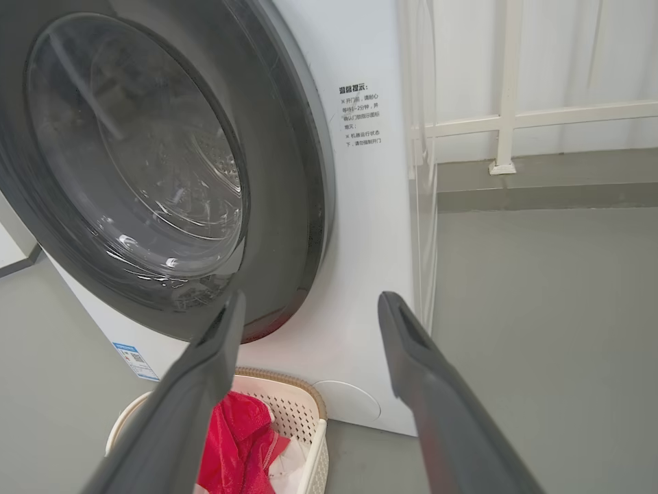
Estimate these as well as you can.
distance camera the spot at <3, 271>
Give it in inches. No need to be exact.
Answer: Roughly 59 in
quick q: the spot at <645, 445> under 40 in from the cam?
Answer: Yes
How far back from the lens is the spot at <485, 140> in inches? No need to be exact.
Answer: Roughly 50 in
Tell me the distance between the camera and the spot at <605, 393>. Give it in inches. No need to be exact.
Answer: Roughly 22 in
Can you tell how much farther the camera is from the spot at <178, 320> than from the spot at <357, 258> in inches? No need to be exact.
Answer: Roughly 4 in
